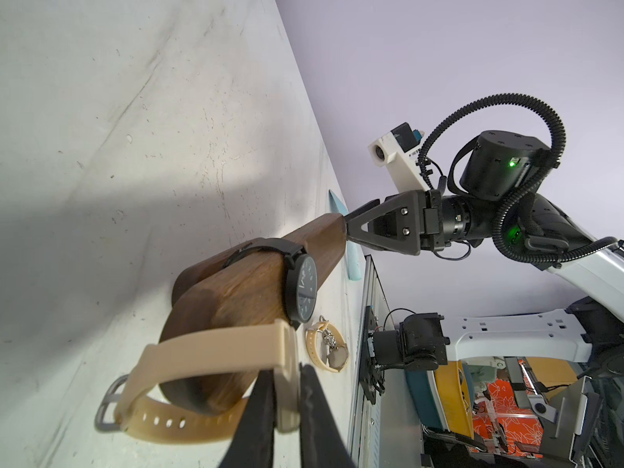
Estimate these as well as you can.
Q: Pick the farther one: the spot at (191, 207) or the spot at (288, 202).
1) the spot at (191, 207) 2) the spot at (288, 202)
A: 2
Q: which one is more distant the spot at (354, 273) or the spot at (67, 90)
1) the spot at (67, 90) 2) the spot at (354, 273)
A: 2
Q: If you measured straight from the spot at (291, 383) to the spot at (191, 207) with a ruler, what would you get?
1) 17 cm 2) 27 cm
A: 1
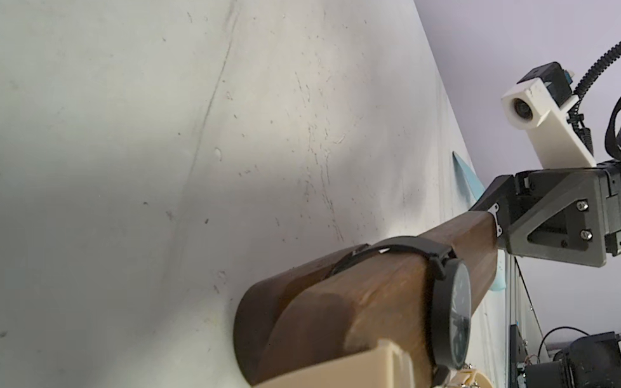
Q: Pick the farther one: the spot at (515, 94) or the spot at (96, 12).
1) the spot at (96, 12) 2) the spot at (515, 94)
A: 2
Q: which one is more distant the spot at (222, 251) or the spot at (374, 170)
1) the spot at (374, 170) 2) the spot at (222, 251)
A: 1
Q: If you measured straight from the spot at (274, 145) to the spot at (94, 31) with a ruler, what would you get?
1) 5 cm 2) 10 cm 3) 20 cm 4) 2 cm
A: 2
